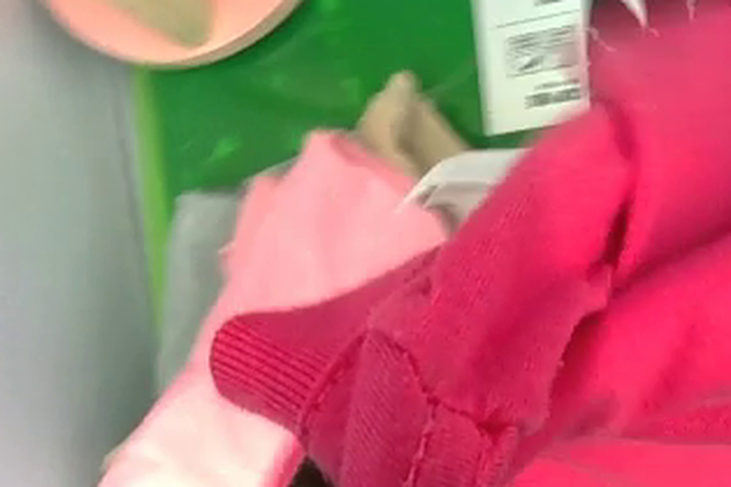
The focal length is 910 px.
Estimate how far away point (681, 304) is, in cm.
12.8
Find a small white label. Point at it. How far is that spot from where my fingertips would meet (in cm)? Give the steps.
Where the fingertips would meet: pixel (395, 450), depth ≈ 14.9 cm
Small white label: pixel (530, 24), depth ≈ 43.3 cm
Forward = object depth − fingertip depth = 43.3 − 14.9 = 28.4 cm
Right of the fingertips ≈ 6.1 cm
Down from the fingertips ≈ -16.7 cm
Distance = √(forward² + right² + down²) = √(28.4² + 6.1² + (-16.7)²) = 33.5 cm
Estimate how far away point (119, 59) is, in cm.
50.0
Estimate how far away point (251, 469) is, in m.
0.41
